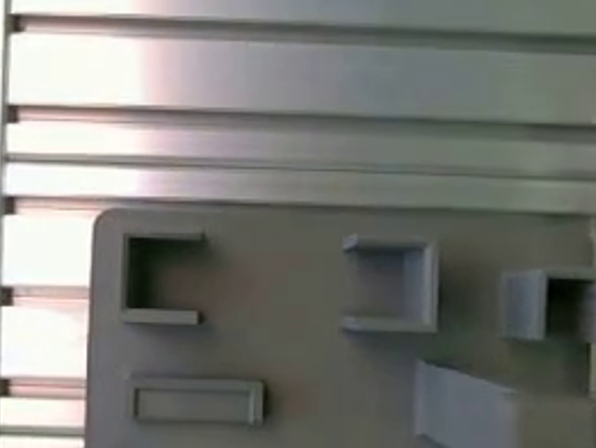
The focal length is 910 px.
the grey parts holder at [416, 321] distance to camera: 357 mm.
true distance the grey parts holder at [416, 321] to the spot at pixel [526, 410]: 104 mm.
point-to-point distance the spot at pixel [572, 60]–the spot at pixel [286, 305]: 167 mm.
estimated depth of the spot at pixel [286, 305]: 389 mm.
depth of the spot at pixel [302, 426]: 386 mm.
sensor-to-spot at pixel [464, 366] distance: 396 mm.
farther item, the spot at pixel [526, 410] vs the spot at pixel [243, 12]: The spot at pixel [243, 12].
sensor-to-spot at pixel [572, 60] distance: 415 mm.
